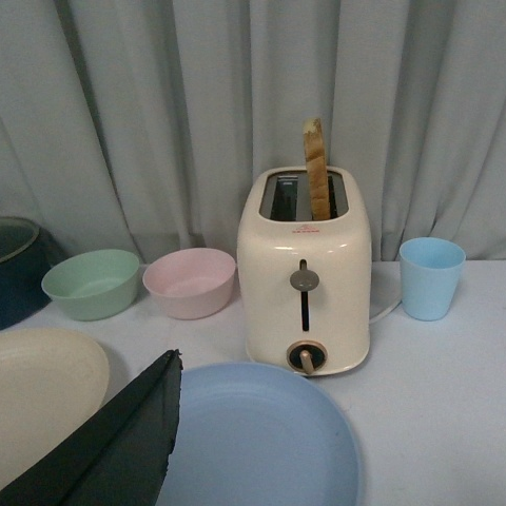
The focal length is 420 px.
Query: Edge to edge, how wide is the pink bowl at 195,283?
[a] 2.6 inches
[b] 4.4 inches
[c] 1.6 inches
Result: [b] 4.4 inches
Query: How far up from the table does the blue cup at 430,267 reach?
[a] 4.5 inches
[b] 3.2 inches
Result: [b] 3.2 inches
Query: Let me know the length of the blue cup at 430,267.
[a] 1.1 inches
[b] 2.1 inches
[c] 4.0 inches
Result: [c] 4.0 inches
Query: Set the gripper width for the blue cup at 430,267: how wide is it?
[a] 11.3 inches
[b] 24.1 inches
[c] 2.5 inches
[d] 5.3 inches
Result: [c] 2.5 inches
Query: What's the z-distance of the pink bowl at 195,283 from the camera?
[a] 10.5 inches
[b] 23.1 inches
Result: [b] 23.1 inches
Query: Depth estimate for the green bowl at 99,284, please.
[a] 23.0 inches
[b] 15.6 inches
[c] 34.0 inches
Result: [a] 23.0 inches
